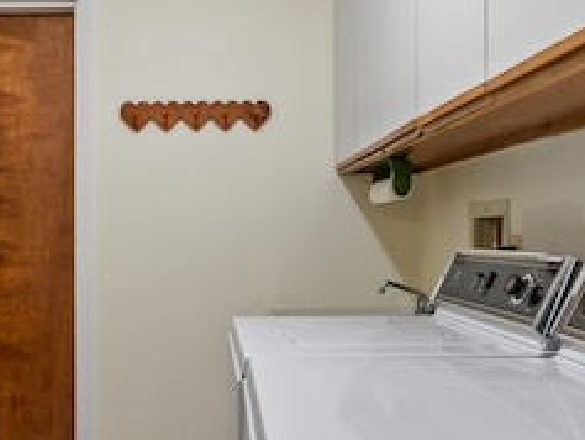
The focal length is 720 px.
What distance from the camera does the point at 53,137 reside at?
2788mm

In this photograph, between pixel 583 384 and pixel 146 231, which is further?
pixel 146 231

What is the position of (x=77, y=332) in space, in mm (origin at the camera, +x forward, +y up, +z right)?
(2741, -442, -851)

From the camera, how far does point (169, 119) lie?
9.04 ft

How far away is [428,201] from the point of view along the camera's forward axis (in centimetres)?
278

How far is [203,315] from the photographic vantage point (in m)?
2.79

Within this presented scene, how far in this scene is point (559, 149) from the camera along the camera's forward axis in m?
1.76

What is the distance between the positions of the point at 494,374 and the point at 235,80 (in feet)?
6.26

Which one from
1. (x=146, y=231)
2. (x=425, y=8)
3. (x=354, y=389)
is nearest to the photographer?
(x=354, y=389)

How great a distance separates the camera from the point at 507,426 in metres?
0.84

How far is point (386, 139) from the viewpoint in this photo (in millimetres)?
1980

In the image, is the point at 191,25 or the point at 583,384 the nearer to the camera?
the point at 583,384

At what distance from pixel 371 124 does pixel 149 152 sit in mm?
988

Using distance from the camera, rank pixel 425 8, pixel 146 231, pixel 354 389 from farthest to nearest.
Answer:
pixel 146 231 > pixel 425 8 > pixel 354 389

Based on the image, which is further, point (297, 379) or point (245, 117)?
point (245, 117)

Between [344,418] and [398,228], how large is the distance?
2.06m

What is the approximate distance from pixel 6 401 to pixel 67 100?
123cm

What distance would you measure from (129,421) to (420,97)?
1.79 m

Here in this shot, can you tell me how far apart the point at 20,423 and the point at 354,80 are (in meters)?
1.85

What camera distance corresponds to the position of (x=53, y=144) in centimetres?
279

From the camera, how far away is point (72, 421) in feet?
9.16

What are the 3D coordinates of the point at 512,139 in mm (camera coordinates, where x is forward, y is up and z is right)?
(1911, 202, 543)

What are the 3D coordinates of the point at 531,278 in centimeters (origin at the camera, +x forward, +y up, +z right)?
(151, -12, 47)
